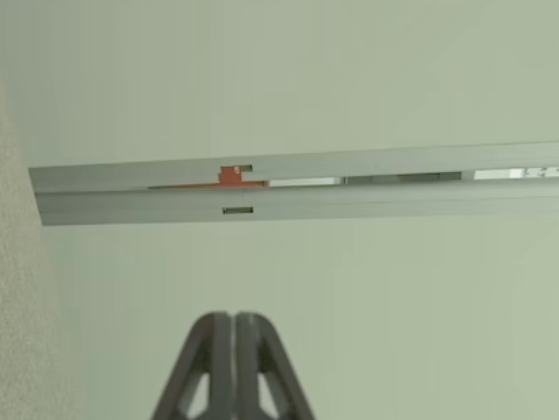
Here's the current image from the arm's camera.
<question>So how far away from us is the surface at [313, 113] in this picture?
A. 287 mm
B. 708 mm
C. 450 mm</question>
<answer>B. 708 mm</answer>
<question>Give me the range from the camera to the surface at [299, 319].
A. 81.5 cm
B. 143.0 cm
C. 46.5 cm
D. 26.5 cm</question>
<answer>A. 81.5 cm</answer>
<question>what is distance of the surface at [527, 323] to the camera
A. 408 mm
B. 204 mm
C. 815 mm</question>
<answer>C. 815 mm</answer>
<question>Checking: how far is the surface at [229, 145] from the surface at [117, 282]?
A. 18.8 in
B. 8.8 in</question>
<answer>B. 8.8 in</answer>
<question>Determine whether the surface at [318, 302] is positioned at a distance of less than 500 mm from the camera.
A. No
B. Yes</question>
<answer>A. No</answer>
